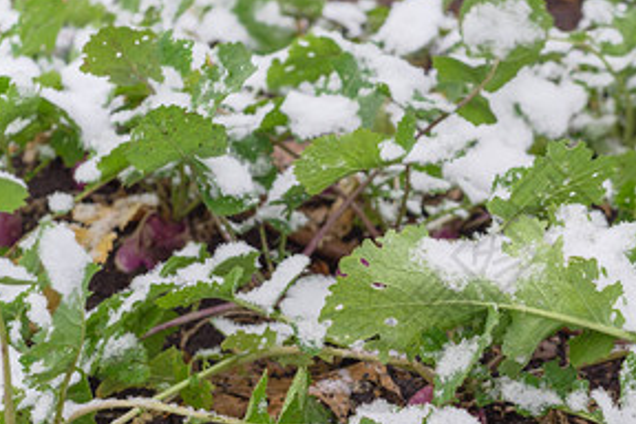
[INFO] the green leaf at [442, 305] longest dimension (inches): 6.6
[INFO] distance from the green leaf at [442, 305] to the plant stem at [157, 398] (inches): 7.5
